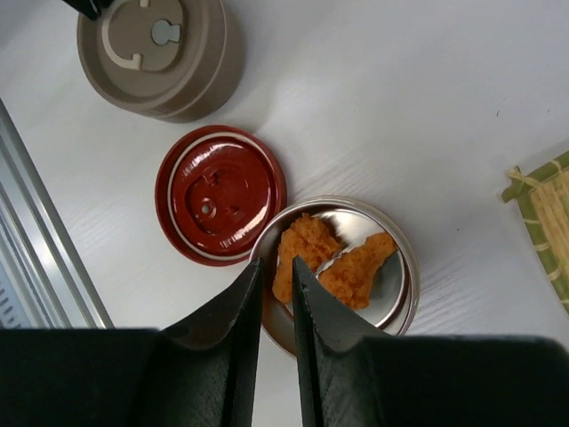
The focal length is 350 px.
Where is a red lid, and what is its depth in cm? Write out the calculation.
Location: (220, 181)
Edges: (176, 247), (256, 138)
Span in the image = sqrt((256 - 176)**2 + (247 - 138)**2) = 135 px
Real span ~ 11.8 cm
Distance from the camera = focal length * real span / span in the image = 350 * 11.8 / 135 = 30.6 cm
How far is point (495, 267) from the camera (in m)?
0.241
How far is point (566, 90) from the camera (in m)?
0.224
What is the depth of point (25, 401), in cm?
3.0
